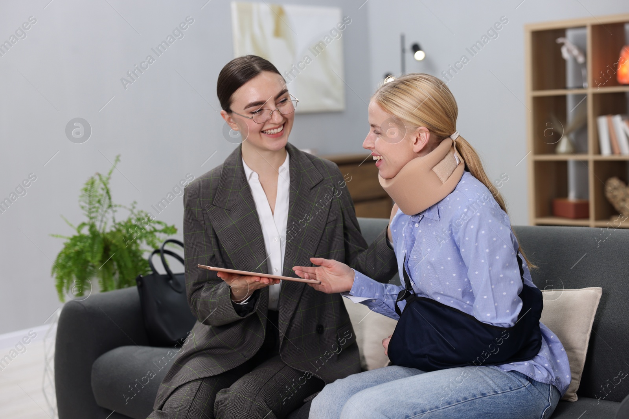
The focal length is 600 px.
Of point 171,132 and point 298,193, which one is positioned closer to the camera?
point 298,193

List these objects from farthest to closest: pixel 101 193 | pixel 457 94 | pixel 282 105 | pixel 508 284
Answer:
pixel 457 94, pixel 101 193, pixel 282 105, pixel 508 284

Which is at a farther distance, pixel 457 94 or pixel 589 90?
pixel 457 94

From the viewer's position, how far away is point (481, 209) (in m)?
1.30

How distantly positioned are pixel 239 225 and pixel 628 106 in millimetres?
3277

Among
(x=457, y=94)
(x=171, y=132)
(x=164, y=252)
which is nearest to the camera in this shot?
(x=164, y=252)

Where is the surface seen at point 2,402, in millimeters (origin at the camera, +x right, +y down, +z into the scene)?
(-1443, 894, 2787)

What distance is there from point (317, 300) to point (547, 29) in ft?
9.62

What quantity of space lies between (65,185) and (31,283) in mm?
614

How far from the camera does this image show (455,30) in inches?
185

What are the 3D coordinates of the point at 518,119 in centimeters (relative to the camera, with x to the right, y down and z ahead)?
(152, -67, 446)

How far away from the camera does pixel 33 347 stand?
3562 mm

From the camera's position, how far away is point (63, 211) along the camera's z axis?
12.0 ft

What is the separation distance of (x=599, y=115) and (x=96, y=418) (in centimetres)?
329

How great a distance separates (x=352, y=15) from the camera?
511 cm

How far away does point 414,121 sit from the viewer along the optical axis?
4.61 ft

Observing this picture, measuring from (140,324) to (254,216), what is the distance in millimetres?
866

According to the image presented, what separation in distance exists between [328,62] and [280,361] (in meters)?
3.61

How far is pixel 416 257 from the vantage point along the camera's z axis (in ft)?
4.72

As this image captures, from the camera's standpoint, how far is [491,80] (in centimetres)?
456

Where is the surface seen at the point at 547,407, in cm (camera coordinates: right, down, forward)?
(51, 44, 132)

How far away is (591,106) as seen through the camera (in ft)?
12.1

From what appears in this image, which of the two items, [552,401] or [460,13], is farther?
[460,13]
